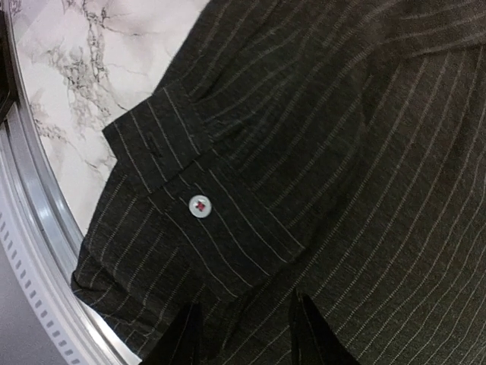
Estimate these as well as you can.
(1) Edge to edge, how wide is the white button? (Unit: mm) Just the number.
Solution: 12
(2) Distance of the cloth at pixel (272,114) from the lens? (Unit: mm) Just the number.
Solution: 120
